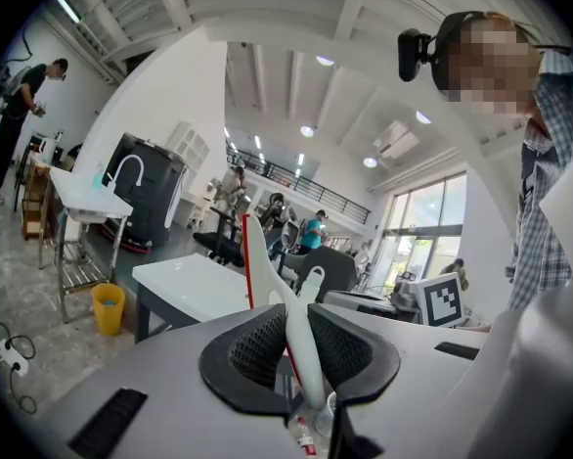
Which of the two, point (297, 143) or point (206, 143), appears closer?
point (206, 143)

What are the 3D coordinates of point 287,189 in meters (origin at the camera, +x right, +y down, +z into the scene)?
(0.059, -1.766, 6.381)

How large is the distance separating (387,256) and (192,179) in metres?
6.329

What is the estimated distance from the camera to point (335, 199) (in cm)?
637.1

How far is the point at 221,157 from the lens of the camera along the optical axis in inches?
159.11

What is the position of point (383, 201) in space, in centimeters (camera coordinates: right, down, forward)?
(425.0, -126.4, 570.6)

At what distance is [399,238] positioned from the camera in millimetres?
4469

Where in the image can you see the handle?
(302,359)

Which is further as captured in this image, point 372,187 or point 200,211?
point 372,187

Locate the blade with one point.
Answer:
(258,262)

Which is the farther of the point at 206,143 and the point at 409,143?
the point at 409,143

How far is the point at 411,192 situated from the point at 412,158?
1.329 m

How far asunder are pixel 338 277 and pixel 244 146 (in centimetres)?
759.0

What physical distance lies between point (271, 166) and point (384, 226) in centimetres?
566.4

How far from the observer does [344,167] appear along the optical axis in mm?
6270

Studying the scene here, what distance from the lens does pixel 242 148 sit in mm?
6681

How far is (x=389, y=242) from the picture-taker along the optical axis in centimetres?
478.5

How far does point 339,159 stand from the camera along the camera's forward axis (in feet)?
20.482

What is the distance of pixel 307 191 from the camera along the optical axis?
6495mm
